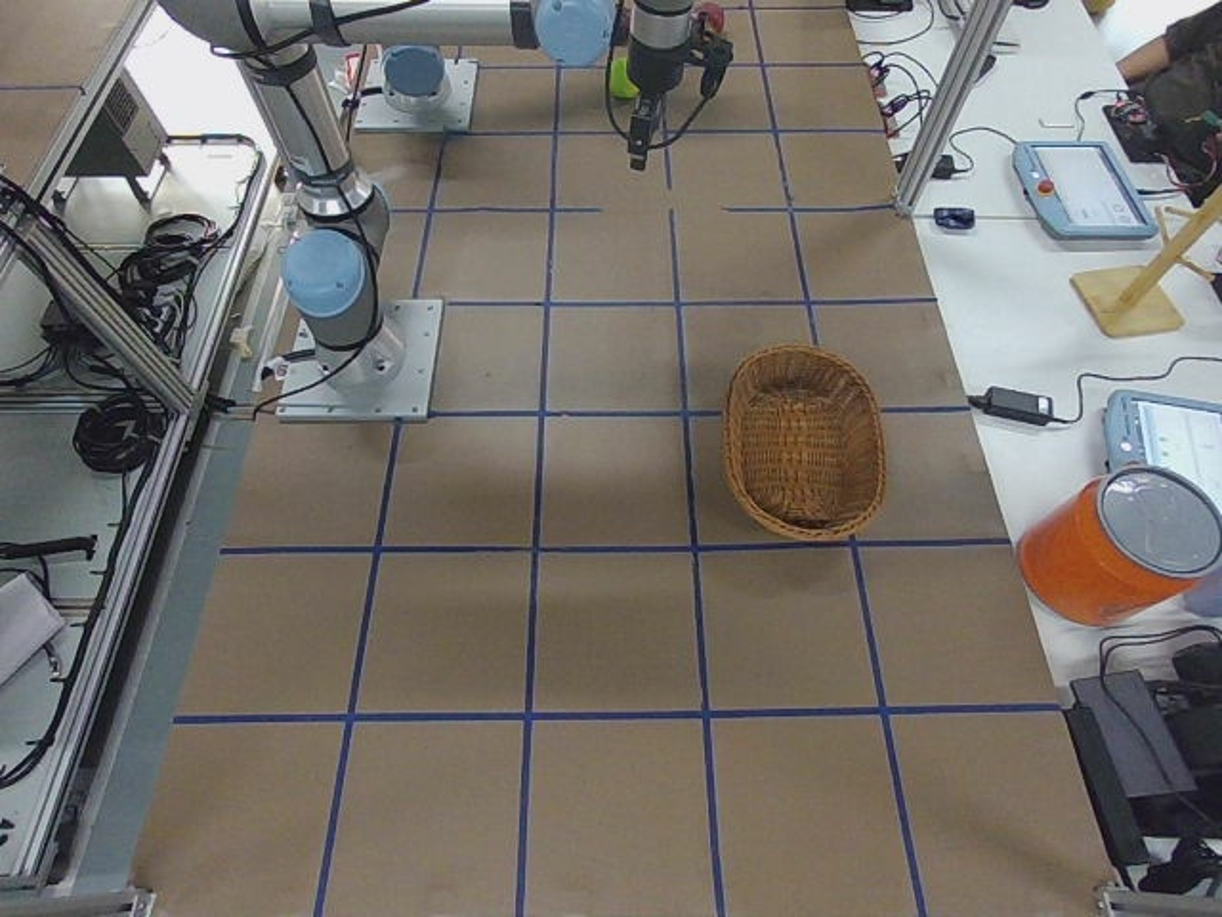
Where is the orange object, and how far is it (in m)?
(1125, 543), 0.920 m
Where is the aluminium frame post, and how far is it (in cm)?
(974, 46), 110.8 cm
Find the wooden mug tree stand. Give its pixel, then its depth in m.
(1127, 302), 1.366 m
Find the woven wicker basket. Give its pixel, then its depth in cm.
(816, 409), 116.2 cm
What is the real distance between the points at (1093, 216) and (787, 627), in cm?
115.3
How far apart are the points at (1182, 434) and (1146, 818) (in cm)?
65.6
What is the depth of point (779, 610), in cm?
101.5
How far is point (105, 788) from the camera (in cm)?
164.3
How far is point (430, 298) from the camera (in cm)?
130.2
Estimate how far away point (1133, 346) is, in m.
1.34
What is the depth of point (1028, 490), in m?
1.19
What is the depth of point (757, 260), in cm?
135.0
